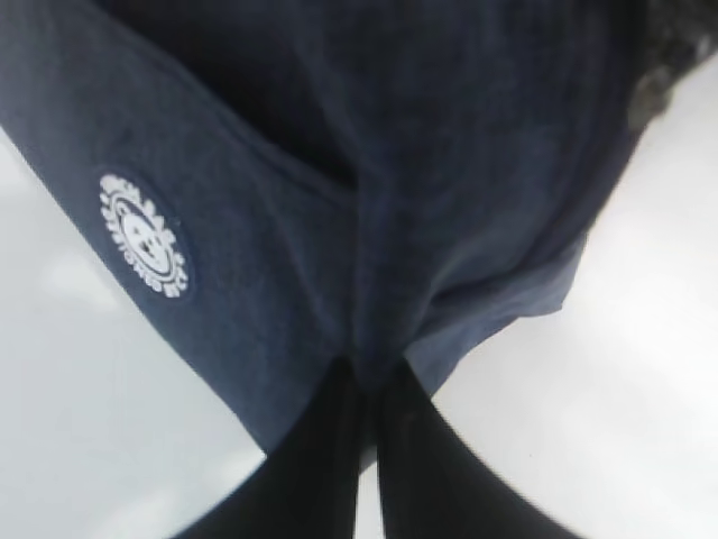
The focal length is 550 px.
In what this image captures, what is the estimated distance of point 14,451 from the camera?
20.1 cm

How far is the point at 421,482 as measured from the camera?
0.240 feet

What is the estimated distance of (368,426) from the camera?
0.109m

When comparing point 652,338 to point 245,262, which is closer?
point 245,262

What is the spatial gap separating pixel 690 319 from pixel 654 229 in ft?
0.123

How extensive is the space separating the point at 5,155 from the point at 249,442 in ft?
0.564

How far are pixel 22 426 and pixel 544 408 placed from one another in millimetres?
190

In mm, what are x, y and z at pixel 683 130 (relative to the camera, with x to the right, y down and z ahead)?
(139, -52, 240)

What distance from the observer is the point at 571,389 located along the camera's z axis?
0.660 ft

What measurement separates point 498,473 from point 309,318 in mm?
114

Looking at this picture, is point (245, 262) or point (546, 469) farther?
point (546, 469)

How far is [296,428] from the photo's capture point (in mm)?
88

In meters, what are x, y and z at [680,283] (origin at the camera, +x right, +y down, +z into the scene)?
(0.123, 0.012, 0.214)

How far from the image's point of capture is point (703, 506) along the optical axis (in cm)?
18.5

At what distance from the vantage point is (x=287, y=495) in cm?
6.9

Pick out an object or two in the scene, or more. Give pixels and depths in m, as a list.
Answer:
- white round logo (145, 234): 0.143 m

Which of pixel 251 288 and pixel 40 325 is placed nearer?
pixel 251 288

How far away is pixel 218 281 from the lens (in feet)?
0.433
